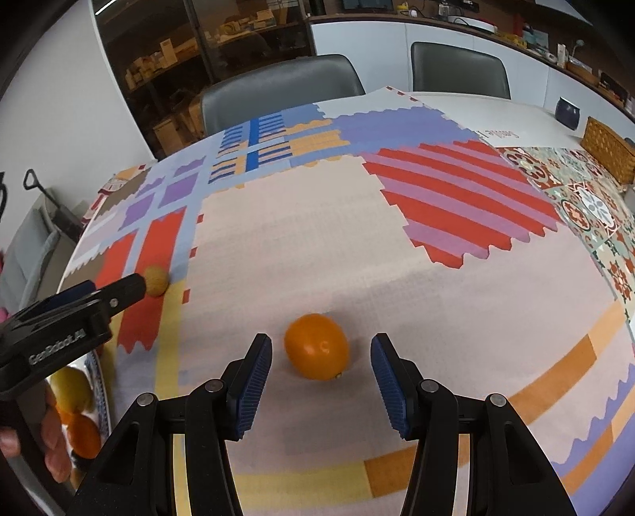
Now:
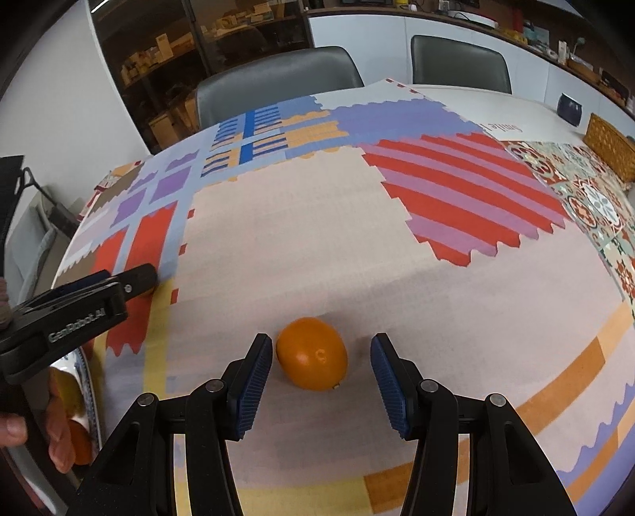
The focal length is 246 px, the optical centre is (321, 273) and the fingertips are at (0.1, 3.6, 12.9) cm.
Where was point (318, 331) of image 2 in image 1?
[323, 325]
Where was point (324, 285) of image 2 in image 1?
[326, 286]
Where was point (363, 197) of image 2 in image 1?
[363, 204]
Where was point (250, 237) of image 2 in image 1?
[257, 242]
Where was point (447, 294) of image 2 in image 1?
[440, 294]
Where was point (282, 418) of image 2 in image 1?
[288, 406]
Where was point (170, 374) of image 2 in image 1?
[182, 367]
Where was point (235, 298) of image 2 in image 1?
[244, 297]
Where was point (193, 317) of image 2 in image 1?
[204, 315]
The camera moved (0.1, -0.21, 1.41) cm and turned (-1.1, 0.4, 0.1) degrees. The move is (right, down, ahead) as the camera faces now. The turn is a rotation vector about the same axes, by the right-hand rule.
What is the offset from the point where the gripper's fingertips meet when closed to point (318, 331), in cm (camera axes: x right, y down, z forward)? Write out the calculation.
In image 1: (323, 325)
Lens distortion: small
Without the rotation = (323, 325) rotated by (1.1, -0.4, -0.1) degrees = (321, 320)
Disparity in y = 320 − 331 = -11 px
Pixels from centre = 320 − 273 = 47 px
Depth = (focal length × move down − pixels from centre × move ahead) ÷ disparity = (246 × (-0.21) − 47 × 1.41) ÷ (-11) = (-51.66 − 66.27) ÷ (-11) = -117.93 ÷ (-11) = 10.7 cm
Right of the camera = (x − centre x) × depth ÷ focal length = (318 − 321) × 10.7 ÷ 246 = -0.1 cm
Down from the camera = (y − centre y) × depth ÷ focal length = (331 − 273) × 10.7 ÷ 246 = 2.5 cm
Offset = (right, down, depth) − fingertips = (-0.1, 2.5, 10.7) − (0.1, 3.6, 12.9) = (-0.2, -1.1, -2.2) cm
Between the fingers? maybe
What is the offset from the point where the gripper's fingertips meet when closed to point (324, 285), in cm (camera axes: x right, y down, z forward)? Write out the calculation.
In image 1: (326, 286)
Lens distortion: small
Without the rotation = (326, 286) rotated by (1.1, -0.4, -0.1) degrees = (324, 281)
Disparity in y = 281 − 285 = -4 px, too small to triangulate
Estimated depth ≈ 15.1 cm
Right of the camera = (x − centre x) × depth ÷ focal length = (324 − 321) × 15.1 ÷ 246 = 0.2 cm
Down from the camera = (y − centre y) × depth ÷ focal length = (285 − 273) × 15.1 ÷ 246 = 0.7 cm
Offset = (right, down, depth) − fingertips = (0.2, 0.7, 15.1) − (0.1, 3.6, 12.9) = (0.1, -2.9, 2.2) cm
Between the fingers? no
